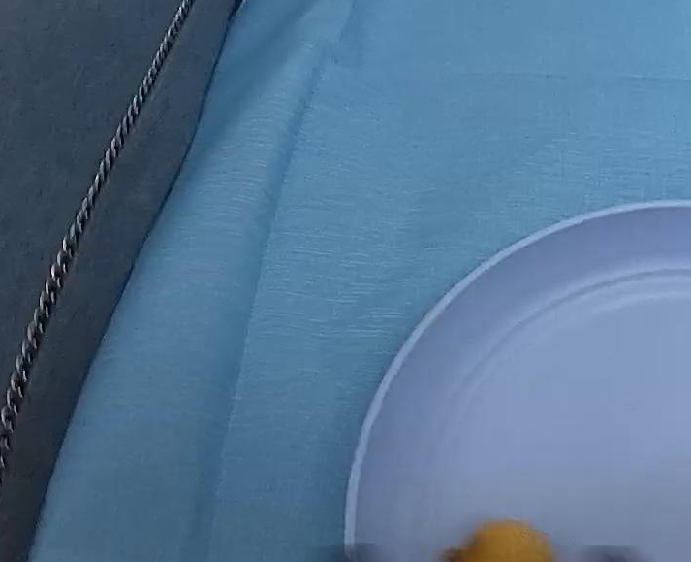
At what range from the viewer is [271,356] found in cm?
23.5

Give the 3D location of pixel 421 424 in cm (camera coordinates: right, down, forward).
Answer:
(2.1, 4.0, 19.6)

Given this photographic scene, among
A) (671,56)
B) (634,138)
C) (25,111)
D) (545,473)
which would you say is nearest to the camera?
(545,473)

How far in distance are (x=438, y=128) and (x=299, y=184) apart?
0.058 metres

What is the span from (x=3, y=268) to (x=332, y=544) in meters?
0.141

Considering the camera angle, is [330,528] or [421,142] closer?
[330,528]

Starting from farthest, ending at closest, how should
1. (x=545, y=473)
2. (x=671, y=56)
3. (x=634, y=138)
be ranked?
(x=671, y=56) → (x=634, y=138) → (x=545, y=473)

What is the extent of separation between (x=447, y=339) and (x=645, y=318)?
0.062 metres

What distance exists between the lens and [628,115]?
266 millimetres

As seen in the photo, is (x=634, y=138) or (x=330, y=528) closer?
(x=330, y=528)

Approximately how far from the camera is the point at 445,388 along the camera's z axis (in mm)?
201

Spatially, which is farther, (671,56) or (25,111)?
(671,56)

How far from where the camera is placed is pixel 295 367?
0.231 meters

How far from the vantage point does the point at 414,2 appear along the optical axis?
1.088 feet

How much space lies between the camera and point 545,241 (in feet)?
0.693

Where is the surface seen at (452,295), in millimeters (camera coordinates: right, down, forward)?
(31, 4, 207)

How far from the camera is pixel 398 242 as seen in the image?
0.825 ft

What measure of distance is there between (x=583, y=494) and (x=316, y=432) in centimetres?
8.3

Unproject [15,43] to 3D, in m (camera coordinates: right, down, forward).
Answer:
(-0.123, -0.088, 0.234)

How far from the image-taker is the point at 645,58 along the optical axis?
0.282 meters

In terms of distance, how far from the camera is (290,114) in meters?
0.295

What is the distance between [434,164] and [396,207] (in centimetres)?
2.4

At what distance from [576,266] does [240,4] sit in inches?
10.62
